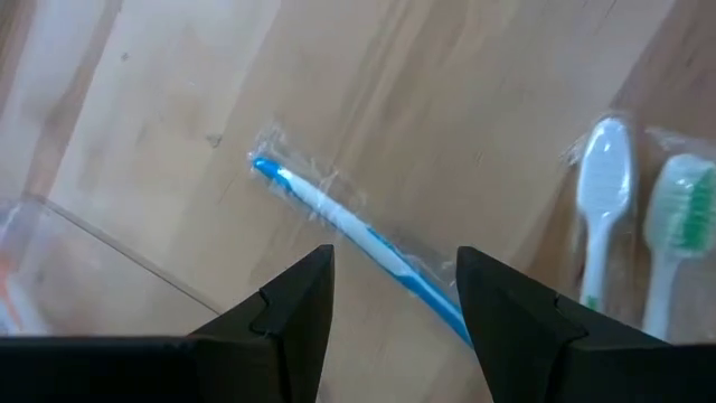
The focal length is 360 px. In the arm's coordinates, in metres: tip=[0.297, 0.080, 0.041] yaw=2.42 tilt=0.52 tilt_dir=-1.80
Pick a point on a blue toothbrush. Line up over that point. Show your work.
Blue toothbrush: at (358, 239)
Going straight down, the gripper lands at: (409, 262)
Gap right in the image ~ -0.020 m
Gap up in the image ~ 0.009 m
Image right, in the arm's axes = (cos(yaw), sin(yaw)) = (cos(2.42), sin(2.42)) = (-0.751, 0.661)
Image up, in the arm's axes = (-sin(yaw), cos(yaw)) = (-0.661, -0.751)
Move = gap right * image right + gap up * image up = -0.020 * (-0.751, 0.661) + 0.009 * (-0.661, -0.751) = (0.009, -0.020) m
New position = tip + move = (0.297, 0.080) + (0.009, -0.020) = (0.306, 0.060) m
Length of the move = sqrt(0.009**2 + (-0.020)**2) = 0.022 m
Lined up before the move (within 0.02 m)? 0.022 >= 0.02, so no
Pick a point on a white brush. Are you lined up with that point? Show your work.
White brush: at (601, 178)
Going straight down, the gripper lands at: (409, 262)
Gap right in the image ~ 0.067 m
Gap up in the image ~ 0.028 m
Image right, in the arm's axes = (cos(yaw), sin(yaw)) = (cos(2.42), sin(2.42)) = (-0.751, 0.661)
Image up, in the arm's axes = (-sin(yaw), cos(yaw)) = (-0.661, -0.751)
Move = gap right * image right + gap up * image up = 0.067 * (-0.751, 0.661) + 0.028 * (-0.661, -0.751) = (-0.069, 0.023) m
New position = tip + move = (0.297, 0.080) + (-0.069, 0.023) = (0.228, 0.103) m
Length of the move = sqrt((-0.069)**2 + 0.023**2) = 0.073 m
Lined up (within 0.02 m)? 0.073 >= 0.02, so no
